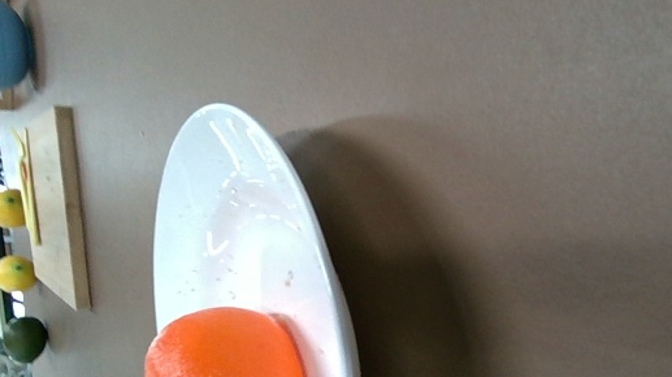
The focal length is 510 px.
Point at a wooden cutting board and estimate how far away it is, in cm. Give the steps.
Position in the image: (59, 258)
Opposite edges: (46, 113), (63, 299)
Span in the image = sqrt((63 - 46)^2 + (299 - 113)^2) = 187 px
Physical span ≈ 22.6 cm
Distance from the camera = focal length * physical span / span in the image = 510 * 22.6 / 187 = 61.6 cm
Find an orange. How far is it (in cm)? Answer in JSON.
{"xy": [224, 371], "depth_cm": 19.0}
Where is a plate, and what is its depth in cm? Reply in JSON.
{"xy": [238, 238], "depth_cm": 24.0}
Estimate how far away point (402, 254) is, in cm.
18.6
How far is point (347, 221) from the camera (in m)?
0.21
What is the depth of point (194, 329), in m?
0.20
